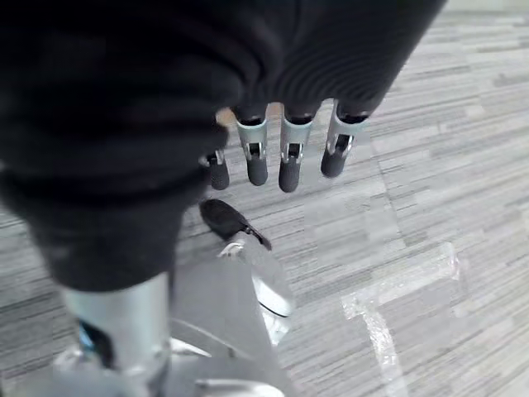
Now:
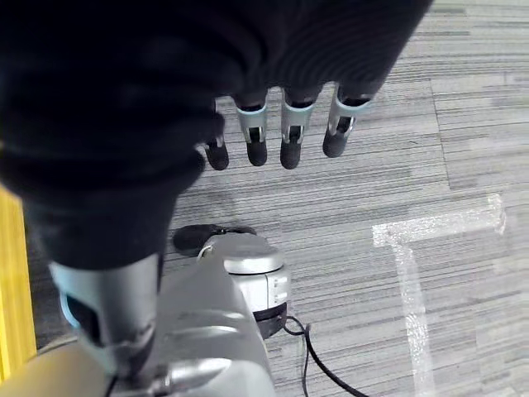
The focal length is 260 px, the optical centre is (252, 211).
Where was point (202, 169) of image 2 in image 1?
on the gripper
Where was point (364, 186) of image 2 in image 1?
[326, 258]
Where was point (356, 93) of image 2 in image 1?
on the gripper
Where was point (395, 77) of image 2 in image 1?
hidden
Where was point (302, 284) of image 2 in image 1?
hidden
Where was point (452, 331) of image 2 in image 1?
[429, 385]
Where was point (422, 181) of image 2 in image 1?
[379, 243]
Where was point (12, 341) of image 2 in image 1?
out of view
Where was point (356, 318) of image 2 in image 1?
out of view
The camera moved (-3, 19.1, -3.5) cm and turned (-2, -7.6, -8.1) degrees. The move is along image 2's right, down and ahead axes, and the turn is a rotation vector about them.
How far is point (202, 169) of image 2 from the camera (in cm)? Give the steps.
In image 1: it moves with the camera, so can't triangulate
Depth by eye ≈ 7.4 cm
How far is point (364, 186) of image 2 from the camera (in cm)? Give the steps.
In image 1: (326, 258)
Lens distortion: small
With the camera's turn undone = (326, 258) rotated by (2, 7.6, 8.1) degrees = (357, 263)
Disparity in y = 263 - 186 = 77 px
Pixels from centre = 263 - 211 = 52 px
Depth = (focal length * move down - pixels from centre * move ahead) / disparity = (260 * 19.1 - 52 * (-3.5)) / 77 = (4966 - (-182)) / 77 = 5148 / 77 = 66.9 cm
